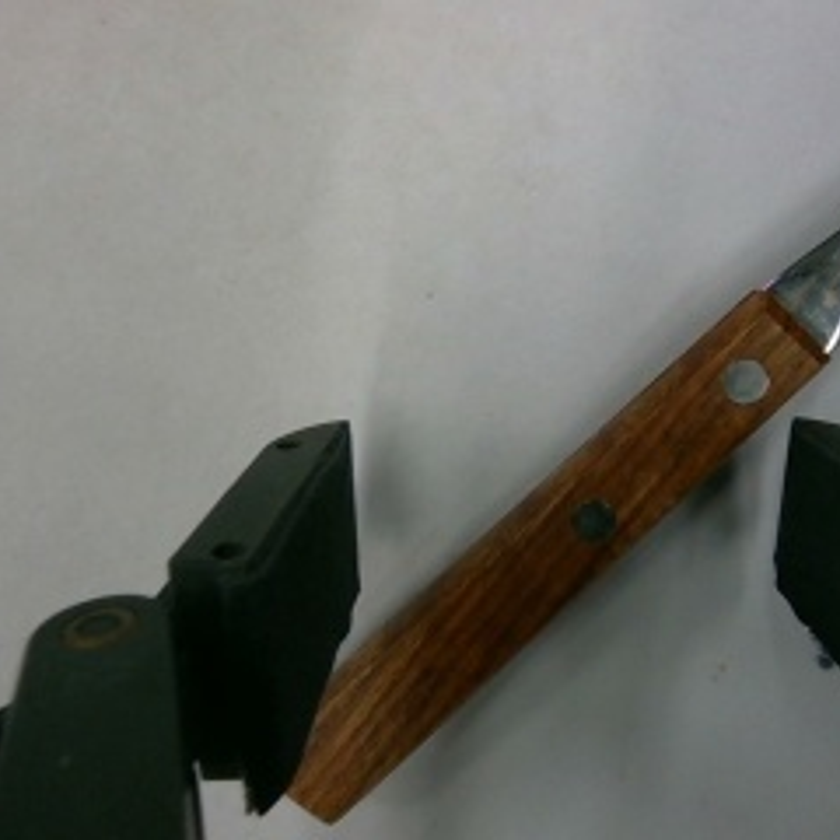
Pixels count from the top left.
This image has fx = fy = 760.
<question>Need depth of the wooden handle at <474, 621> from the camera.
A. 0.36 m
B. 0.11 m
C. 0.67 m
D. 0.20 m</question>
<answer>B</answer>
<question>What is the true length of the wooden handle at <474, 621>, not its size in pixels?
A. 0.17 m
B. 0.09 m</question>
<answer>B</answer>
<question>Tell me if the wooden handle at <474, 621> would slide into a 0.03 m opening without touching the sides.
A. No
B. Yes</question>
<answer>B</answer>
